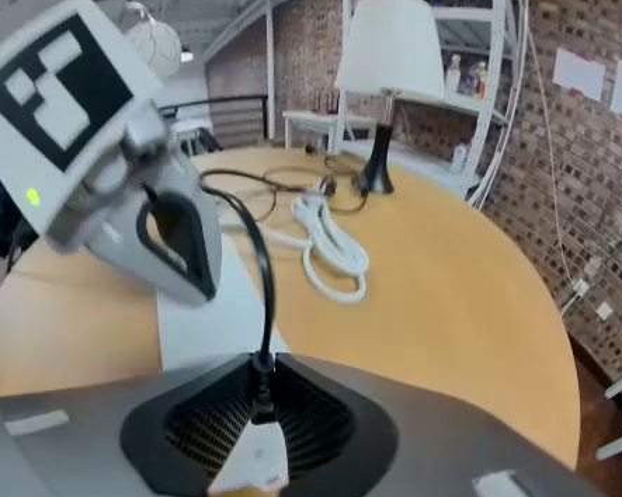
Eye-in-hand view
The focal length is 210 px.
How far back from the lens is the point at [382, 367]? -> The point at [382, 367] sits about 170 mm away.
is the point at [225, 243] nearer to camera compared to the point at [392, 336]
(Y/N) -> N
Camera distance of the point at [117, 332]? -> The camera is 155 mm from the point at [117, 332].
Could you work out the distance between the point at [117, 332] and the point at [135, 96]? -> Roughly 219 mm in a straight line.
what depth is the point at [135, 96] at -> Close to 68 mm.
